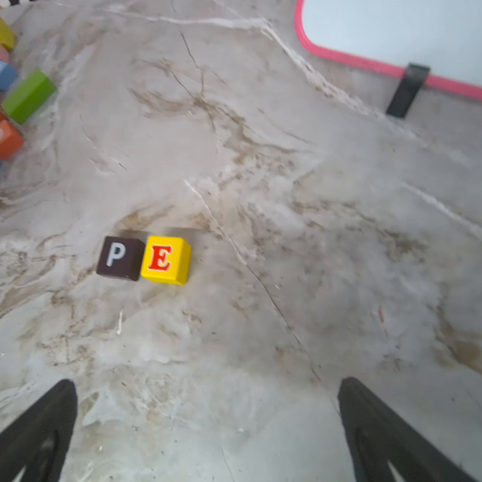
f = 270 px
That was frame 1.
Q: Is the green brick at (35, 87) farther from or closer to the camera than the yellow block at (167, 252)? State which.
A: farther
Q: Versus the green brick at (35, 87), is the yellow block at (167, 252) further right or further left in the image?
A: right
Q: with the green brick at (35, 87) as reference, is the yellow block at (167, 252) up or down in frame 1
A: down
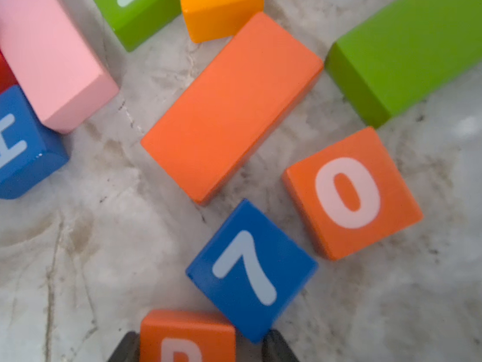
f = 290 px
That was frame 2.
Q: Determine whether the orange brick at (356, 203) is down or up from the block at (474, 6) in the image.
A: down
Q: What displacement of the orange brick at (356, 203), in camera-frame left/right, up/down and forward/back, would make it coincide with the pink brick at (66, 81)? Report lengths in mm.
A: left: 95 mm; up: 40 mm; forward: 21 mm
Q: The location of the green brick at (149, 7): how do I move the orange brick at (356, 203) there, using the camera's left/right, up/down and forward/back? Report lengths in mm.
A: left: 65 mm; up: 66 mm; forward: 23 mm
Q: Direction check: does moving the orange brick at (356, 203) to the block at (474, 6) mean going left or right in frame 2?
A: right
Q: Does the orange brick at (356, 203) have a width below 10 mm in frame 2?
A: no
